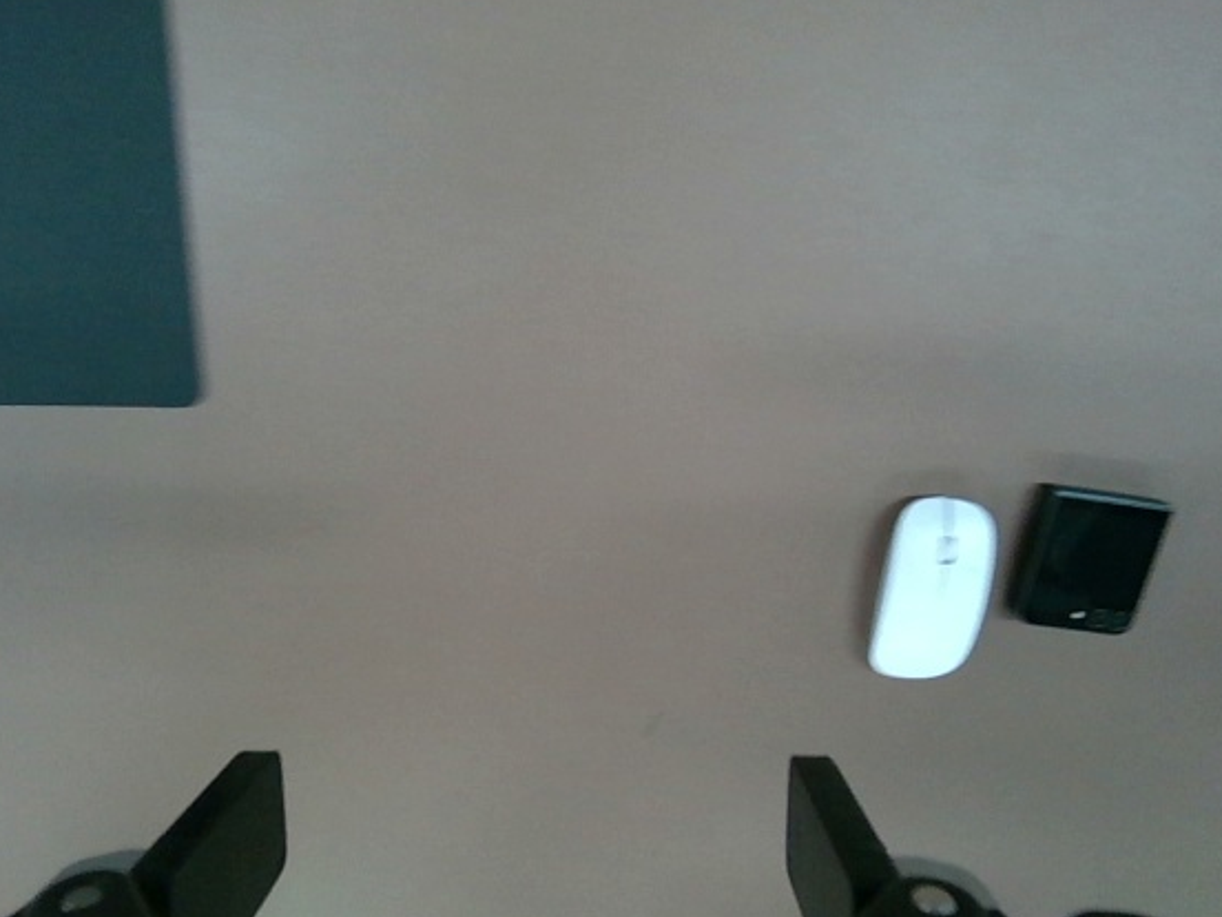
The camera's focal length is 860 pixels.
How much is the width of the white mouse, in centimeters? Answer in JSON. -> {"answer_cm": 6.2}
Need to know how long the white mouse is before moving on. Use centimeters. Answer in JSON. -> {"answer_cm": 10.7}
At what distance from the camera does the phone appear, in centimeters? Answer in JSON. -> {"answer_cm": 49.1}
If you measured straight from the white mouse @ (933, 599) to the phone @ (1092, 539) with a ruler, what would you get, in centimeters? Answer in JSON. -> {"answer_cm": 10.2}
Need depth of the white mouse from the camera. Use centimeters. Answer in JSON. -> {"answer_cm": 48.3}
